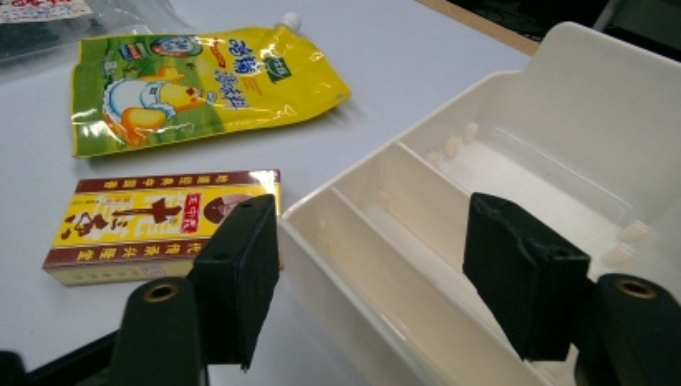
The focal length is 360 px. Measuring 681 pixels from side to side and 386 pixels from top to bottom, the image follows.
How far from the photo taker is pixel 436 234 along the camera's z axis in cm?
21.2

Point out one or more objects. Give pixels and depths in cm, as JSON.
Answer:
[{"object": "cream divided tray", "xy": [521, 161], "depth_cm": 27.2}, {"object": "yellow-green spouted pouch", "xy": [198, 86], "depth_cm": 28.2}]

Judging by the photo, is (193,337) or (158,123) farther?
(158,123)

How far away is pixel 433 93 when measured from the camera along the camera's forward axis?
32.6 cm

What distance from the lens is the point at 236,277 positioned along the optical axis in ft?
0.220

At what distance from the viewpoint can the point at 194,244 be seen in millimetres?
192

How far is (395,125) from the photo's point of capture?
297mm

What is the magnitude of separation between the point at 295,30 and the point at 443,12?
0.207 m

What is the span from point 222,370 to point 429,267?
12.6 centimetres

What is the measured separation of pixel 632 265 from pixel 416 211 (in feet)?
0.448

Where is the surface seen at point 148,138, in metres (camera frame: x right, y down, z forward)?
(-0.135, -0.038, 0.252)

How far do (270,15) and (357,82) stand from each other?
0.481ft

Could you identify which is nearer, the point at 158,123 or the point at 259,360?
the point at 259,360

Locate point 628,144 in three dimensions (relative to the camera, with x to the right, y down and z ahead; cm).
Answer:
(18.6, -3.1, 23.0)

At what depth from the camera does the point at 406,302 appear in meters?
0.172

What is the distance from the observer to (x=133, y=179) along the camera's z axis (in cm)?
21.7

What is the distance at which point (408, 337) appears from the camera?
18.7cm

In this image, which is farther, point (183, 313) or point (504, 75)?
point (504, 75)
